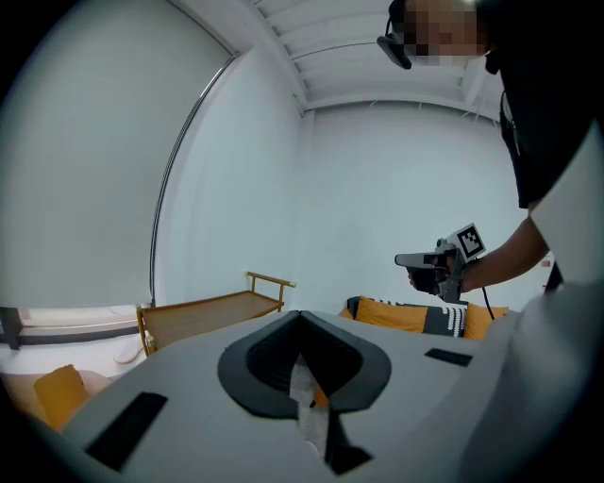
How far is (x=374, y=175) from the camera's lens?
3.439 feet

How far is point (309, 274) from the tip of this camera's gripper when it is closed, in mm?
1171

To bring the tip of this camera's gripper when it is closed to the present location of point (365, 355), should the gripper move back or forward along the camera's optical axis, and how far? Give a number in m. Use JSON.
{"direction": "back", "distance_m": 0.052}

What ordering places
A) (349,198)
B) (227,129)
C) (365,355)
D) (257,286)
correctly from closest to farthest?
(365,355), (227,129), (257,286), (349,198)

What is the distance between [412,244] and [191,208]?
55.84 inches

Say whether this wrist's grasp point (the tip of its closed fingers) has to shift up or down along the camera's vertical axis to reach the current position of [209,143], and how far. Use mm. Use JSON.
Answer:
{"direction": "up", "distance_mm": 516}

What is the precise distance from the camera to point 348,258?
44.45 inches

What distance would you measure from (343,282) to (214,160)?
1.211 m

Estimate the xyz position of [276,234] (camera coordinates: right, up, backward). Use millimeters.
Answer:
(-196, 62, -1119)

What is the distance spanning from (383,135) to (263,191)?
1184 mm

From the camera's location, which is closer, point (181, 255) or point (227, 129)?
point (181, 255)

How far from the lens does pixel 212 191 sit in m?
0.600

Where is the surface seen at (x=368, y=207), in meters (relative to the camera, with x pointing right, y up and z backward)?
(0.551, 0.287, -1.070)

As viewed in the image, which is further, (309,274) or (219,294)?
(309,274)

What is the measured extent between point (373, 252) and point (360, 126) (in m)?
1.183

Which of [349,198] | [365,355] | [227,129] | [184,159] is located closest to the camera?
[365,355]

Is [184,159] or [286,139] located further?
[286,139]

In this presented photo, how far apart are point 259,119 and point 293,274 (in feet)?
4.236

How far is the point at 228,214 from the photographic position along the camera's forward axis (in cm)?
70.9

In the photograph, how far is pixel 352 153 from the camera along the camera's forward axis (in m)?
1.112

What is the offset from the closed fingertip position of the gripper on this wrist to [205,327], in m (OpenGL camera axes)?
(-0.342, -0.248, -0.288)

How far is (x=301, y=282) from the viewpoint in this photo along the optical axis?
128.0cm

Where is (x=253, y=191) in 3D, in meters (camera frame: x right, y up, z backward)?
(-0.300, 0.326, -0.847)

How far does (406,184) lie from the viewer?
952 millimetres

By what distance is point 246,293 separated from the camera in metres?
0.842

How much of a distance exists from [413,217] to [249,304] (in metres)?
1.294

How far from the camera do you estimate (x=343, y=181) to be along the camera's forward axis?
3.752 ft
